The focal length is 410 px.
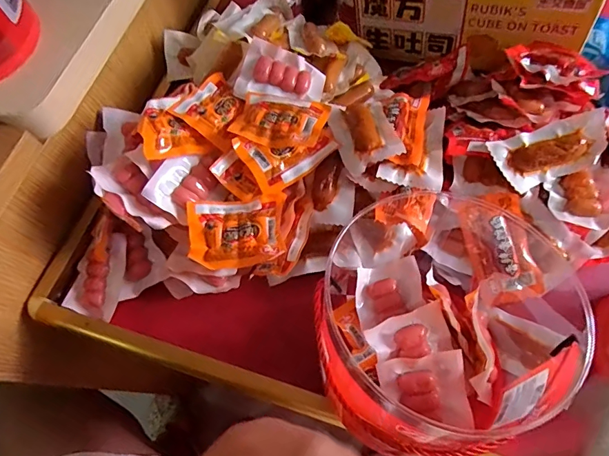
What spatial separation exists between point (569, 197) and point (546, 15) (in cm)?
20.4

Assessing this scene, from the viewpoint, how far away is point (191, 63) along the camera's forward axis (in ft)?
1.723

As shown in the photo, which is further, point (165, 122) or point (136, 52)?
point (136, 52)

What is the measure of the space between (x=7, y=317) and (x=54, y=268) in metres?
0.062

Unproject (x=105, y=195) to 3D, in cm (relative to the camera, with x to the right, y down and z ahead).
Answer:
(-18.7, -3.1, 38.6)

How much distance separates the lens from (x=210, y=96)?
44.2 cm

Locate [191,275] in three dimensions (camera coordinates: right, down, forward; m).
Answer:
(-0.115, 0.049, 0.419)

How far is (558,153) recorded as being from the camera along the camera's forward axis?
39.2cm

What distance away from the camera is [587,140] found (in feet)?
1.325

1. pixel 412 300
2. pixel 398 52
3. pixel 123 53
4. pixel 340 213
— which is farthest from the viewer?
pixel 398 52

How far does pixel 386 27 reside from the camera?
0.532m

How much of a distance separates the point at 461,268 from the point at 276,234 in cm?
19.6

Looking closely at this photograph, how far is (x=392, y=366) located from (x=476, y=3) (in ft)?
1.340

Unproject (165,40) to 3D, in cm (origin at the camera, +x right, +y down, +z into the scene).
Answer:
(-17.9, -24.2, 52.9)

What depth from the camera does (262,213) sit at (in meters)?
0.398

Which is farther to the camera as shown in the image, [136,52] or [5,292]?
[136,52]

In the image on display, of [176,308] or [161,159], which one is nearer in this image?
[161,159]

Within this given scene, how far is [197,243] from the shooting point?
0.392 meters

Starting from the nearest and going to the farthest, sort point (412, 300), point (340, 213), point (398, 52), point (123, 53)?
point (412, 300)
point (340, 213)
point (123, 53)
point (398, 52)

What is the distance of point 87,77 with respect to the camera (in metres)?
0.429

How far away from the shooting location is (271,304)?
0.448 meters

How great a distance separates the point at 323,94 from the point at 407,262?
0.698 ft

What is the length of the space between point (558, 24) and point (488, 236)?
0.253m
